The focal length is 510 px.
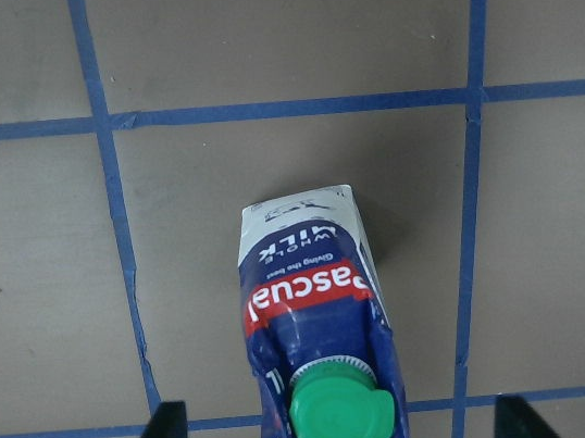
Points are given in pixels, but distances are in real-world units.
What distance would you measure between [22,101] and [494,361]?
0.378 m

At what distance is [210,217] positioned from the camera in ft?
1.128

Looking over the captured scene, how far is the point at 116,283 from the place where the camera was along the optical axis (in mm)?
358

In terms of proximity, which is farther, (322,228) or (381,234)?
(381,234)

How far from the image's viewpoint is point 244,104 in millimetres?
320

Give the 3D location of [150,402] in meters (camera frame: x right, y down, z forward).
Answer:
(-0.110, 0.142, 0.391)

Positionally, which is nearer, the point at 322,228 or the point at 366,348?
the point at 366,348

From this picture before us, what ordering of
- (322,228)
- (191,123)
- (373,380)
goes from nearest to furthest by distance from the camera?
(373,380) < (322,228) < (191,123)

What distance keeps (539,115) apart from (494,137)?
32mm

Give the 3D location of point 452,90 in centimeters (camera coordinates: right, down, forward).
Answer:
(10.2, -8.1, 32.0)

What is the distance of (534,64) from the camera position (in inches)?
12.46

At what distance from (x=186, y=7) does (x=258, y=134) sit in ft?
0.280

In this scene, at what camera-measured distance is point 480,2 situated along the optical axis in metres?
0.304

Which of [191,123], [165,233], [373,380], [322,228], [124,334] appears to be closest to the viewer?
[373,380]

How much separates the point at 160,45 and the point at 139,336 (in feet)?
0.671

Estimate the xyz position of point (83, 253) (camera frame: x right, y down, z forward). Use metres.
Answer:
(-0.144, 0.024, 0.350)

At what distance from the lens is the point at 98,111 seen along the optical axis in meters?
0.320

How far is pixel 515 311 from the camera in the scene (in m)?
0.373

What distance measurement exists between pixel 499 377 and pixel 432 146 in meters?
0.196

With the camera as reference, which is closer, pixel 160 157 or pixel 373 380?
pixel 373 380

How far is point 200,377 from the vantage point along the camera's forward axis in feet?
1.262

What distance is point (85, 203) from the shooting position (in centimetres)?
33.9

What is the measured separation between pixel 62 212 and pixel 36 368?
128 millimetres
